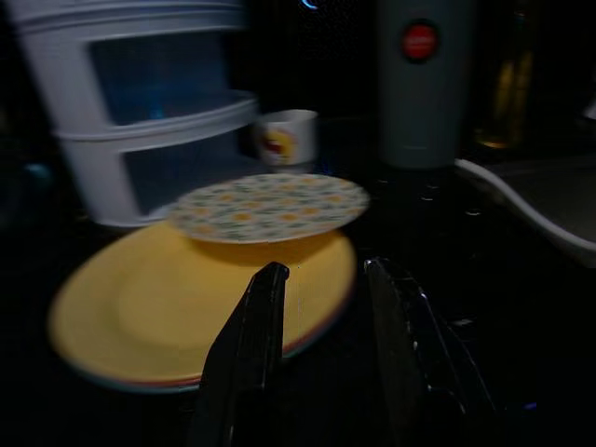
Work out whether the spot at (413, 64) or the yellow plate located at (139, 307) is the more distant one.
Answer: The spot at (413, 64)
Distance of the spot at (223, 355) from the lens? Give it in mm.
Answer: Roughly 73 millimetres
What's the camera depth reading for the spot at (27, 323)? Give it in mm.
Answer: Roughly 288 millimetres
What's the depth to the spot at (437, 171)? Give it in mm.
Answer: Roughly 498 millimetres
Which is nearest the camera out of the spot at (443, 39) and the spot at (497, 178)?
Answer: The spot at (443, 39)
